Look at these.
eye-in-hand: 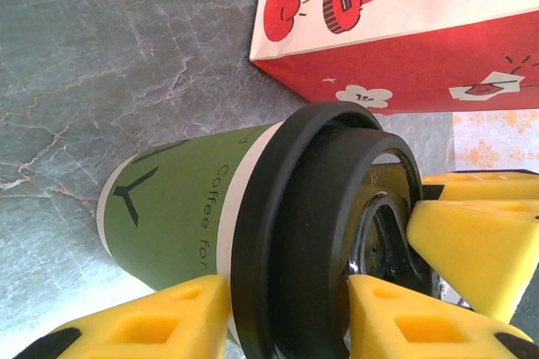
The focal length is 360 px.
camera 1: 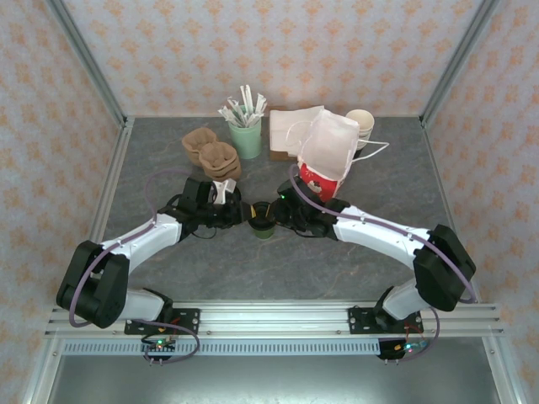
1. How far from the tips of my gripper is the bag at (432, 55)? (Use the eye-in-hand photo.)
Roughly 145 mm
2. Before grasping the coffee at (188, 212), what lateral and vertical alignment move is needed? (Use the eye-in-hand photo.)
28 mm to the left and 12 mm up
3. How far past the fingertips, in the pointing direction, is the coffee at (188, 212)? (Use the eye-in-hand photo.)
Roughly 17 mm
